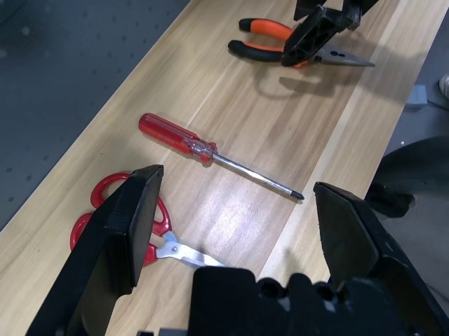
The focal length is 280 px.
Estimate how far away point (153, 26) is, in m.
0.327
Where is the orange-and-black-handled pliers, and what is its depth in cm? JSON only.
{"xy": [330, 55], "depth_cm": 29.8}
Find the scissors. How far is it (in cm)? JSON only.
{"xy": [172, 248], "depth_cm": 25.4}
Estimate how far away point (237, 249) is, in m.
0.249
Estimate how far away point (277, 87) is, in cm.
30.0
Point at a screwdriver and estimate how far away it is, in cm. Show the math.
Position in the image: (167, 132)
Edge pixels: (139, 119), (303, 198)
Span in the image = sqrt((303 - 139)^2 + (198 - 119)^2) = 182 px
Real span ≈ 18.0 cm
Distance = focal length * real span / span in the image = 280 * 18.0 / 182 = 27.7 cm
